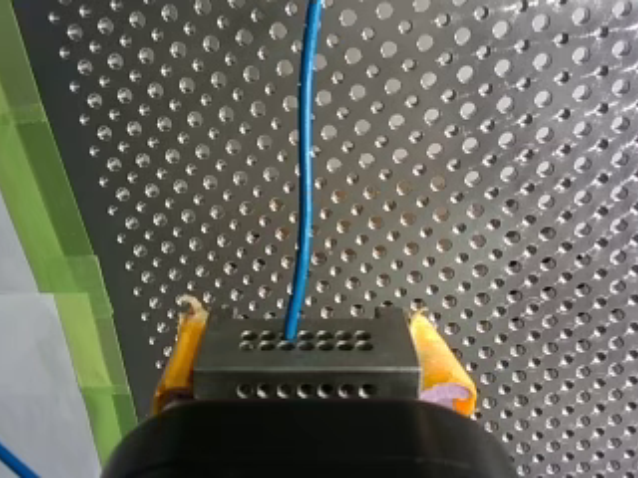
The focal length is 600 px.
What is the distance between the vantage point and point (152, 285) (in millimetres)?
411

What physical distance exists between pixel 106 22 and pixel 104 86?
37 millimetres

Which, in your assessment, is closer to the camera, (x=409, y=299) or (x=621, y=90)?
(x=621, y=90)

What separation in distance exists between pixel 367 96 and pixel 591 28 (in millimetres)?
121

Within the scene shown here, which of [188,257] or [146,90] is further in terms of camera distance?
[188,257]

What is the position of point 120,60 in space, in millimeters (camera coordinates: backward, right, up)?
(-357, -118, 106)

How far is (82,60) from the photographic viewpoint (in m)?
0.36

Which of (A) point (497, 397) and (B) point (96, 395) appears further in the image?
(B) point (96, 395)

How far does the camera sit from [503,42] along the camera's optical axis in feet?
1.09

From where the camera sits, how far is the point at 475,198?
0.36 metres

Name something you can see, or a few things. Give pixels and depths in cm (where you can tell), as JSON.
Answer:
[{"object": "counter", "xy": [517, 200], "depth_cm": 36.4}, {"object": "blue cable", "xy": [302, 188]}, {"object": "grey connector", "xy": [310, 381]}]

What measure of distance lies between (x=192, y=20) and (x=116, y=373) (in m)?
0.26

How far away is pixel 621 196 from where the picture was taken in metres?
0.36

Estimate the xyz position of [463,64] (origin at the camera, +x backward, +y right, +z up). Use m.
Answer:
(-0.339, 0.080, 0.096)

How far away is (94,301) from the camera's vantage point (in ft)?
1.38

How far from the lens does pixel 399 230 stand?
37.8 cm

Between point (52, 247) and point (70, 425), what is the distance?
0.15m

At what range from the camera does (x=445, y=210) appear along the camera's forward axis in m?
0.37
